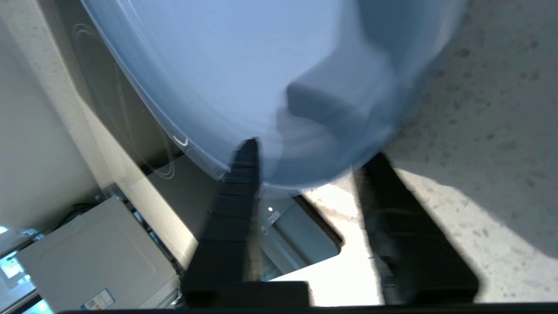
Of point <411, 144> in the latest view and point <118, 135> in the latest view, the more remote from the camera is point <118, 135> in the latest view.
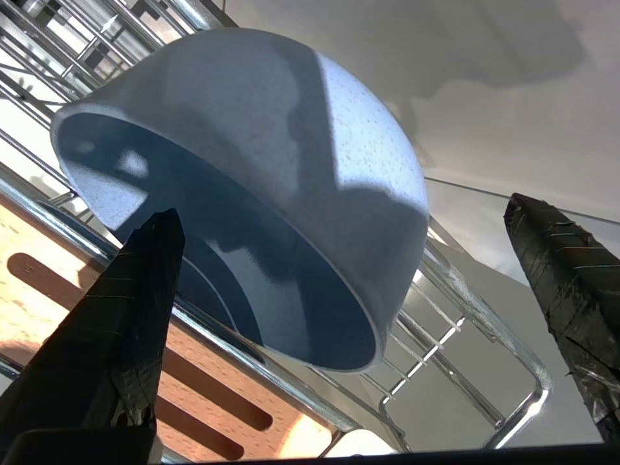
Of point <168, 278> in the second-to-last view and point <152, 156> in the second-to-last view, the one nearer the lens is point <152, 156> in the second-to-last view.
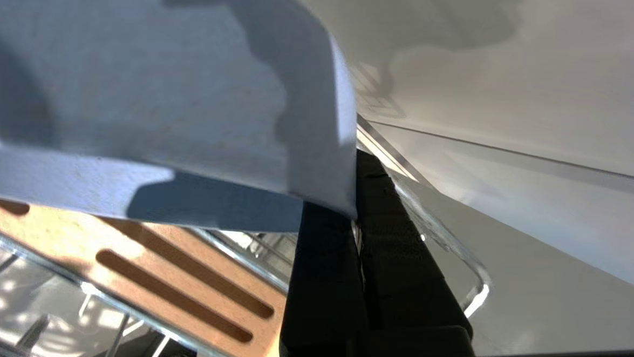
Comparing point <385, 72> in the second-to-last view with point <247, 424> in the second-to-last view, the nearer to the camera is point <247, 424> in the second-to-last view.
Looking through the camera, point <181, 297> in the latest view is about 184 millimetres away.
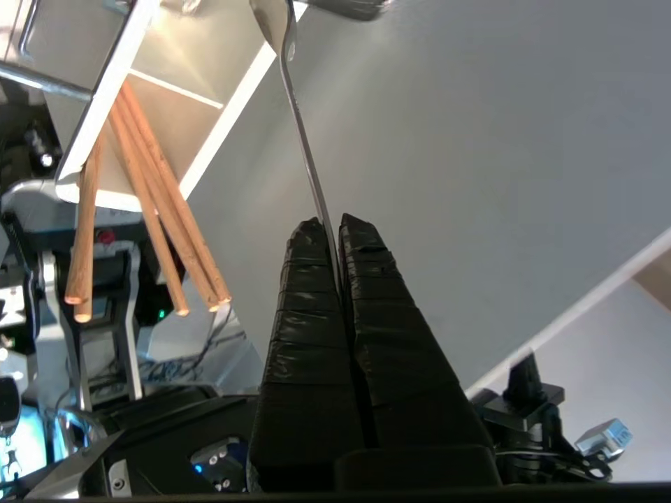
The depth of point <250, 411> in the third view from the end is 184 millimetres.
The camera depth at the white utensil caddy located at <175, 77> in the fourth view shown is 246 millimetres.
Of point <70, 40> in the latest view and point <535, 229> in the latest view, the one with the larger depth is point <70, 40> in the latest view.
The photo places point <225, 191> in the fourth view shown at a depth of 325 millimetres.
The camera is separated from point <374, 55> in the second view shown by 295 millimetres.
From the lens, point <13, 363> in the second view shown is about 159 millimetres away.
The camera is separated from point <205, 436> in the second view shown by 180 millimetres.
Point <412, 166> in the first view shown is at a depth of 122 millimetres.
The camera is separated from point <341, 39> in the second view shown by 310 millimetres.
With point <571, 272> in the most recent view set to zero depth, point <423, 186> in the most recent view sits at 49 millimetres.
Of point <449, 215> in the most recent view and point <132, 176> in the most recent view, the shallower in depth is point <449, 215> in the most recent view.
